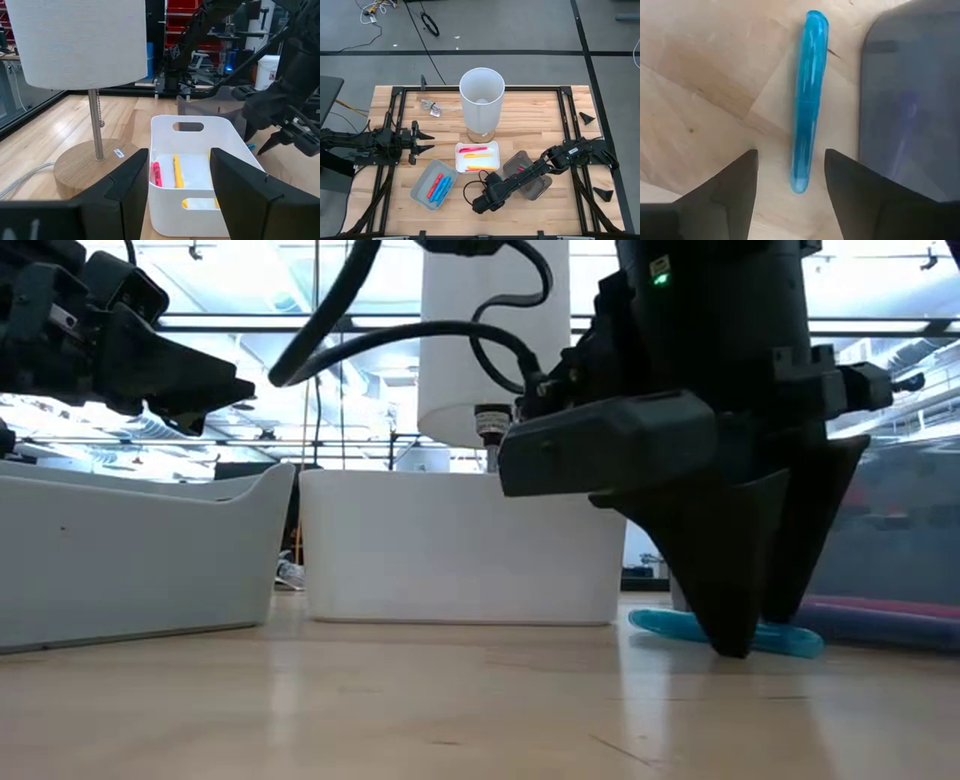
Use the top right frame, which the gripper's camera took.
<question>What up/down adjustment of the end effector, in its own frame, centers it on the dark tray at (923, 93)?</question>
<answer>29 millimetres up</answer>
<question>Lateral offset, tool tip to the dark tray at (923, 93)?</question>
<answer>71 millimetres right</answer>
<question>which direction should the robot hand go, and how much, to face the blue marker at (808, 100) straight on</question>
<answer>7 millimetres right / 30 millimetres up</answer>
<question>Depth estimate for the blue marker at (808, 100), please.</question>
<answer>100 millimetres</answer>
<question>Along the approach vector, what's the offset from the TCP to the dark tray at (923, 93)?</question>
<answer>17 millimetres</answer>
